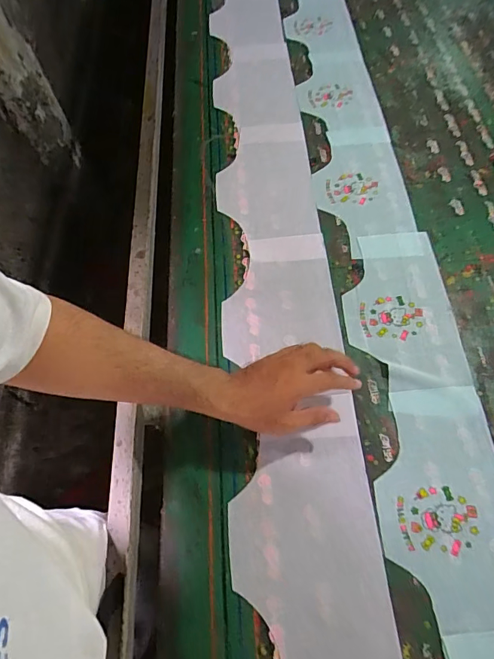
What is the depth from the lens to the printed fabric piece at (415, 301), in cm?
62.7
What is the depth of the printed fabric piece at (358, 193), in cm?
74.0
